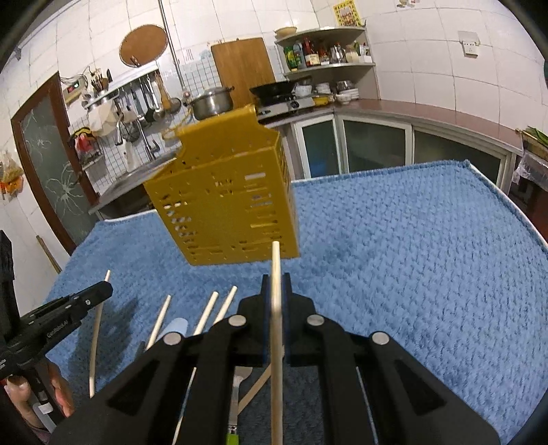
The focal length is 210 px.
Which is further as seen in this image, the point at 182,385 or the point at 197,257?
the point at 197,257

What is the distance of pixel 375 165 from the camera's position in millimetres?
1124

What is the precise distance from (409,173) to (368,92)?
5.009 feet

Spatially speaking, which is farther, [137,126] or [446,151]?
[137,126]

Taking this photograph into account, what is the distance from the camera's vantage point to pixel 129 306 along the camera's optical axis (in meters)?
0.23

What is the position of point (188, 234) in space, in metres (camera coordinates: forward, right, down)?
(0.238, -0.102, 0.012)

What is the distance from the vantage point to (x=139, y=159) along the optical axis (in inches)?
48.64

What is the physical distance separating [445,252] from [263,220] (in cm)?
21.6

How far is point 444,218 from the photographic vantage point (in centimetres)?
22.3

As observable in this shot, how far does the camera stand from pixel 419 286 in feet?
0.55

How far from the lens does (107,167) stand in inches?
45.64

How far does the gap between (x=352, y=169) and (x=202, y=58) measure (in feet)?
4.47

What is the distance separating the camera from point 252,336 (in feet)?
0.23

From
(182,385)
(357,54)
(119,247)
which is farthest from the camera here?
(357,54)

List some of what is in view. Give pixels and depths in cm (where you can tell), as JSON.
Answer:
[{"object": "holder", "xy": [223, 195], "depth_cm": 20.1}, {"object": "green-handled utensil", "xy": [233, 435]}]

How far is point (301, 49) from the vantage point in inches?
47.99

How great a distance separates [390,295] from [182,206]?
23.1 centimetres

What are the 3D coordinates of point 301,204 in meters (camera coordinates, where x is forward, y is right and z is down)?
(0.331, 0.043, -0.033)
